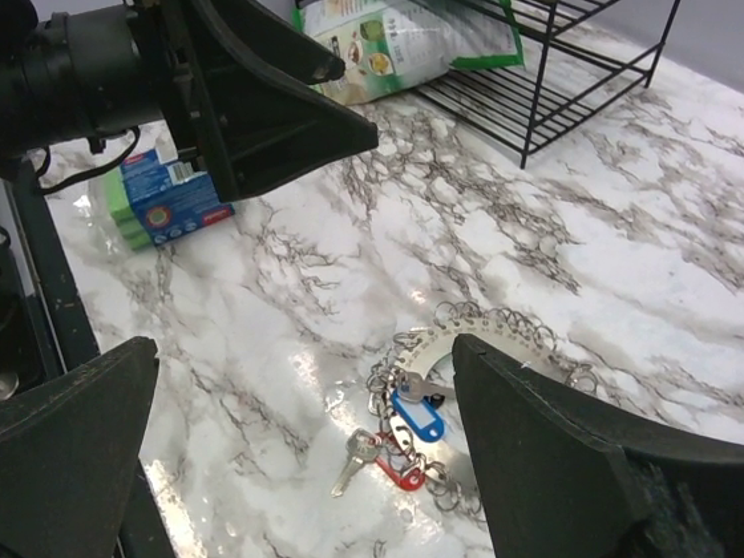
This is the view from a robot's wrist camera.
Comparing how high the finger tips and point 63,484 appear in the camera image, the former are higher.
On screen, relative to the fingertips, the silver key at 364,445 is lower.
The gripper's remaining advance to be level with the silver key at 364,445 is 7.4 cm.
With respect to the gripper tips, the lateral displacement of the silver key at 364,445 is 3.8 cm to the right.
